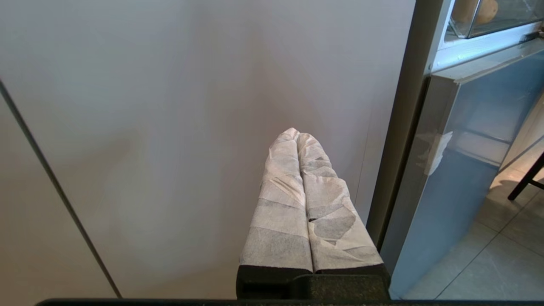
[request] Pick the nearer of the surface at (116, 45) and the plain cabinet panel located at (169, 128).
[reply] surface at (116, 45)
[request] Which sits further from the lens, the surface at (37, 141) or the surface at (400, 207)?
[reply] surface at (400, 207)
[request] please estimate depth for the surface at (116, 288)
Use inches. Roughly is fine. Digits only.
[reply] 14
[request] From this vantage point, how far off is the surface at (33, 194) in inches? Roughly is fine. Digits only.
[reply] 10
